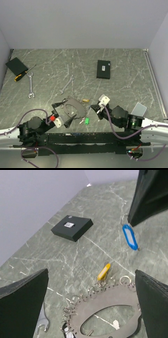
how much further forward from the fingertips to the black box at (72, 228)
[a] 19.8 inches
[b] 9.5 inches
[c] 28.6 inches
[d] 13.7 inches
[d] 13.7 inches
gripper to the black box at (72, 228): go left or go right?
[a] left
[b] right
[a] left
